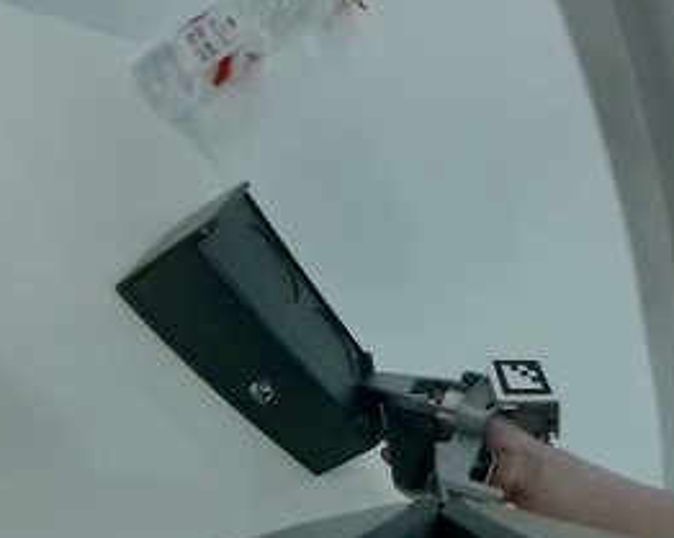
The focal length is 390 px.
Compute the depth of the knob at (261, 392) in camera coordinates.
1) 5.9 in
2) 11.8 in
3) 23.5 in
2
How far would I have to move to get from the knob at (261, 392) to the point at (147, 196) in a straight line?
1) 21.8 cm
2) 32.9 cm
1
